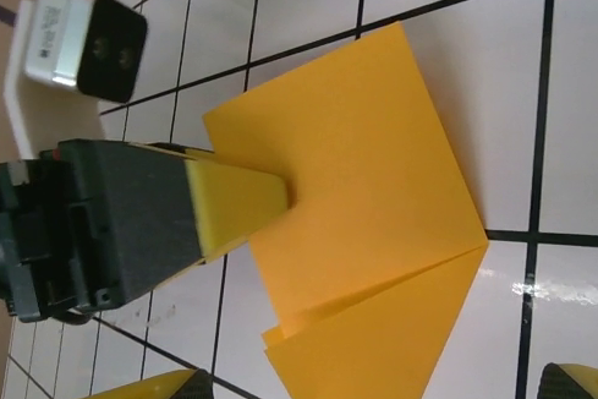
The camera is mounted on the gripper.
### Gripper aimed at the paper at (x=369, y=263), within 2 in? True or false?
true

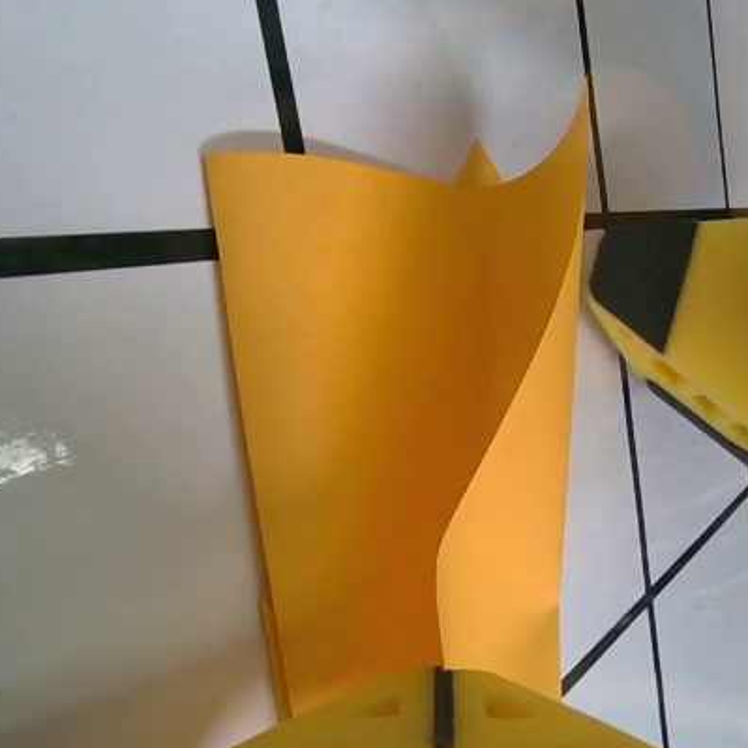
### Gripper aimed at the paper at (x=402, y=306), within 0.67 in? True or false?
false

